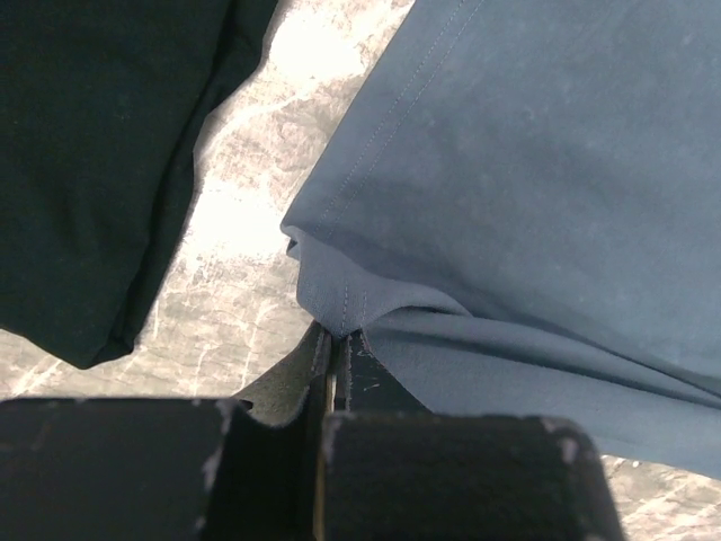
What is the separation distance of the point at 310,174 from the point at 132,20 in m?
0.08

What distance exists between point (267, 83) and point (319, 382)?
0.444 ft

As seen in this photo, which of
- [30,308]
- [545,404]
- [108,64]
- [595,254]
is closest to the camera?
[108,64]

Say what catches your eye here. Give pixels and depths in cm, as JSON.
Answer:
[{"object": "black shirt", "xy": [91, 169], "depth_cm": 16.2}]

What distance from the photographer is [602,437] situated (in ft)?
0.74

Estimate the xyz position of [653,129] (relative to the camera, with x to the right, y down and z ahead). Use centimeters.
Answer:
(12.0, -5.9, 17.7)

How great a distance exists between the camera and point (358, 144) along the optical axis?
18.1 cm

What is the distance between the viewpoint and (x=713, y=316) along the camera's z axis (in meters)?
0.21

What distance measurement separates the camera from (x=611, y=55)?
0.17 m

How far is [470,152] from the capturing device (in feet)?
0.59

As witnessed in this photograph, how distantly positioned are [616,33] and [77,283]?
228 millimetres

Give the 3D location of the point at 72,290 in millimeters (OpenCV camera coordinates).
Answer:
(-112, 7, 171)

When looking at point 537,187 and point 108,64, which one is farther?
point 537,187

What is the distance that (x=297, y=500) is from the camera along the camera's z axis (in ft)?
0.20

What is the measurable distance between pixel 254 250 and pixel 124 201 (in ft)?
0.19

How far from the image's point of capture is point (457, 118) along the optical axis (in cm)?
17.7

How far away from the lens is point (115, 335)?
199 millimetres

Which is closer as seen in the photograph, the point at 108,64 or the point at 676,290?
the point at 108,64
